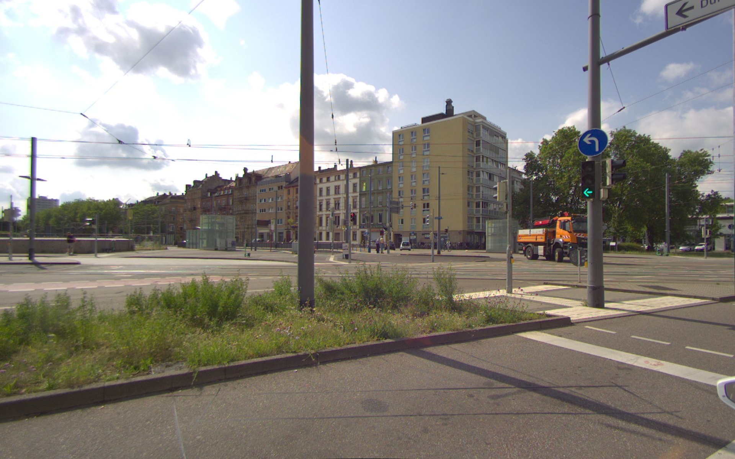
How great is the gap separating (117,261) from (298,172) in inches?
778

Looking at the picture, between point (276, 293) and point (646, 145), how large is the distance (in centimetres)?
7363

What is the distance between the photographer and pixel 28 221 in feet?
74.4

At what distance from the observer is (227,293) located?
6130 millimetres

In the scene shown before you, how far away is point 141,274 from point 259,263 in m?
6.39

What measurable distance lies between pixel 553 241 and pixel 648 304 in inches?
903

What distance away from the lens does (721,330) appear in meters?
6.26

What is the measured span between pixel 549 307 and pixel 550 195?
6400cm

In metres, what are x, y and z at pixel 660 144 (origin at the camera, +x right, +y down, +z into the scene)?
(54.31, -15.85, 70.64)

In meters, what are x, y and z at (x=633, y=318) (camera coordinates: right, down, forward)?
(4.84, 1.52, 6.93)

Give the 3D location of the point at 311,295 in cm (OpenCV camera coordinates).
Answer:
(-118, 120, 749)

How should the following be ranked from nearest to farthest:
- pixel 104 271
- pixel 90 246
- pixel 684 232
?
pixel 104 271
pixel 90 246
pixel 684 232

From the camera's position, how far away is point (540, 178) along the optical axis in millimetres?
62055

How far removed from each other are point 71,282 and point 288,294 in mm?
7954

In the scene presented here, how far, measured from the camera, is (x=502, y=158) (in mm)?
76780

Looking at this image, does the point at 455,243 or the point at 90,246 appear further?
the point at 455,243

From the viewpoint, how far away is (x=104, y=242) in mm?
37988

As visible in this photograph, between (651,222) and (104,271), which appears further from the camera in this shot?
(651,222)

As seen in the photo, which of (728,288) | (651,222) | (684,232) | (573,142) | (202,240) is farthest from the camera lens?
(684,232)

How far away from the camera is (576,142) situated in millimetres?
8605

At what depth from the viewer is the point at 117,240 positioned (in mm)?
40450

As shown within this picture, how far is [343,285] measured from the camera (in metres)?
8.20

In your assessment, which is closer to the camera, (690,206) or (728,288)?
(728,288)
